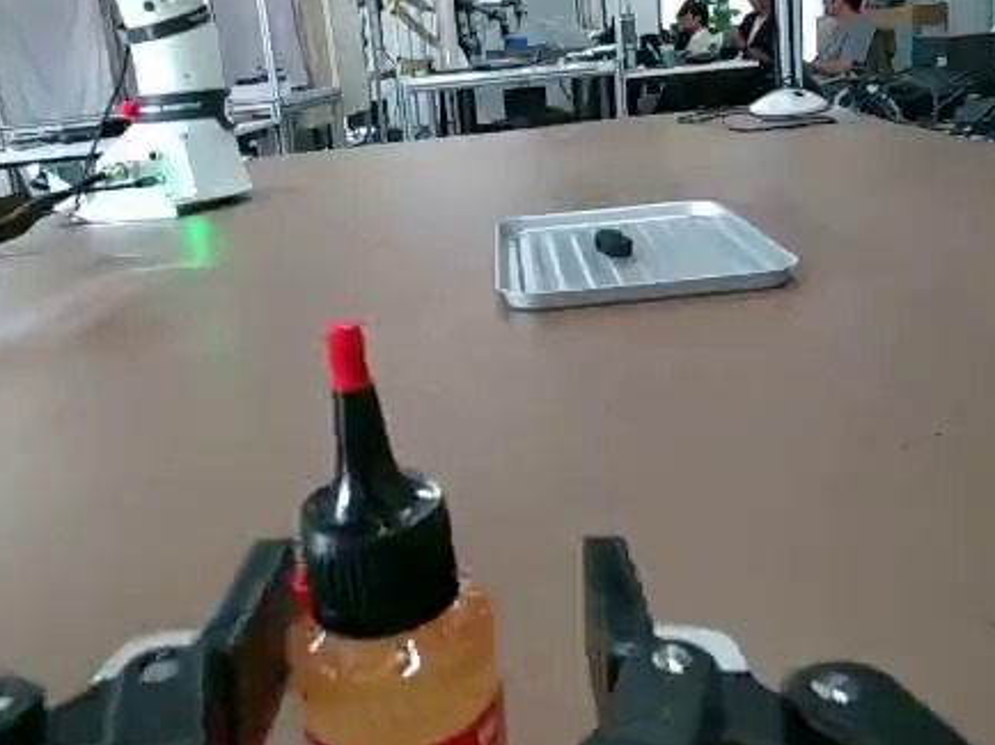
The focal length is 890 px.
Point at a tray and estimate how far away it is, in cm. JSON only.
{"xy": [645, 255], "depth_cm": 67.1}
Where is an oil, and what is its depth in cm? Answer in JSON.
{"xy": [395, 622], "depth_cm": 12.2}
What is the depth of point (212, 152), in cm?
115.4
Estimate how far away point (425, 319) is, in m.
0.572
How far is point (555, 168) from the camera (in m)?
1.191
